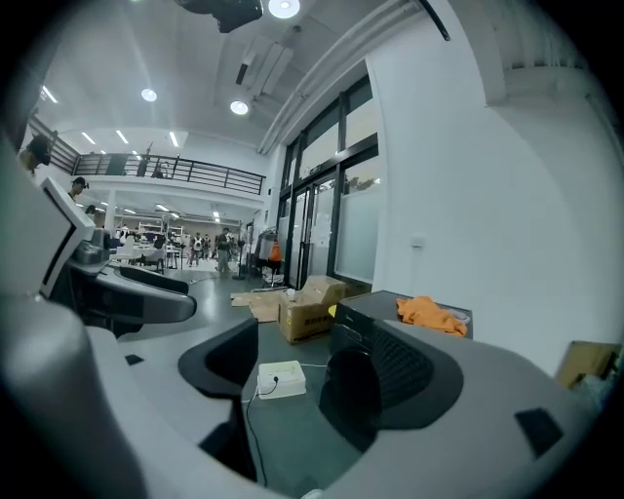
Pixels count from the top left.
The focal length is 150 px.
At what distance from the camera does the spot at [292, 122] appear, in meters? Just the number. 3.523
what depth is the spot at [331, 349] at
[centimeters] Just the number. 71.9
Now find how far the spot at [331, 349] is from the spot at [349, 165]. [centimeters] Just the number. 252.0
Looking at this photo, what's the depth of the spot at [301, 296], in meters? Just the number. 1.811
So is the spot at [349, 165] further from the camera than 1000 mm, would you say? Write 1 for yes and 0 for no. 1
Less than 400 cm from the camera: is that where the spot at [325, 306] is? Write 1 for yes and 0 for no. 1
